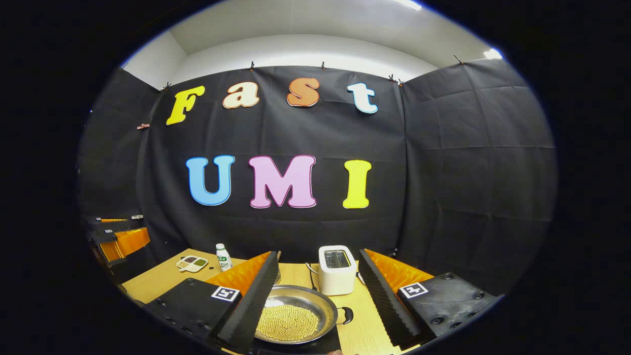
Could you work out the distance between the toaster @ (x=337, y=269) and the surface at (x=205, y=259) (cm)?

around 72.2 cm

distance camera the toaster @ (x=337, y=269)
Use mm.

around 460 mm

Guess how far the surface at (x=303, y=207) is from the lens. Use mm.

around 915 mm

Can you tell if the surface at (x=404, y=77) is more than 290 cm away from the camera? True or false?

false

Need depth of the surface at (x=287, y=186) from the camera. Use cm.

around 91.1 cm

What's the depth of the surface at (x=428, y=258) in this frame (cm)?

around 72.0 cm

